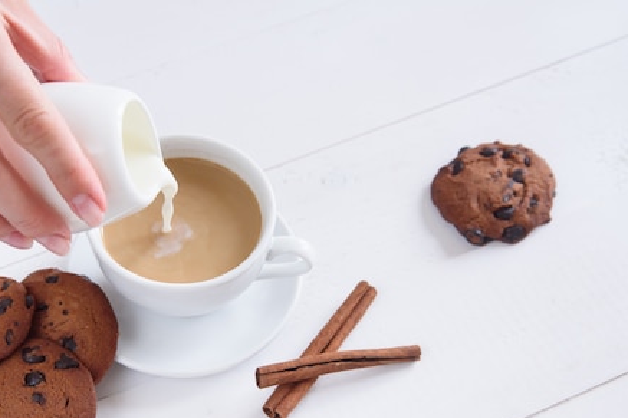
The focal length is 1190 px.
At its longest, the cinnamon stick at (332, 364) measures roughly 9 cm.
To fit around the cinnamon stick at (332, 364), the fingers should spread 1 cm.
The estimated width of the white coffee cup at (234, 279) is 10 cm.
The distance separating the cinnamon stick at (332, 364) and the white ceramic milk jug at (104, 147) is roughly 21 cm.
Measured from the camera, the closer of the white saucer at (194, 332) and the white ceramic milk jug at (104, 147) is the white ceramic milk jug.
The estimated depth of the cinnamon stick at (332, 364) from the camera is 67 cm.
